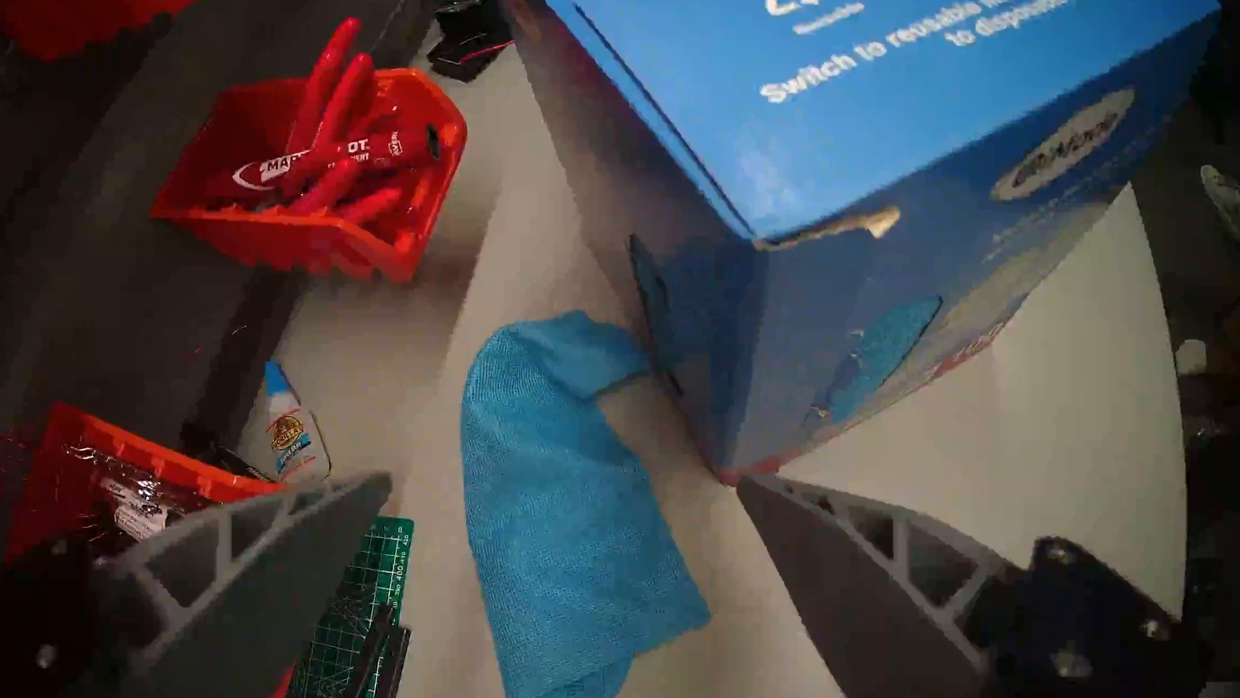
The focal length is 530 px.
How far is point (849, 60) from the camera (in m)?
0.095
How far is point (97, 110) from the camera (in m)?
0.258
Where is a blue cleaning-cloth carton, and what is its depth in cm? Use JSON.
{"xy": [883, 60], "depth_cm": 9.3}
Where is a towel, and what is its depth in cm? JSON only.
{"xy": [568, 535], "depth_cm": 29.2}
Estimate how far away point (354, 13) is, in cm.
41.7
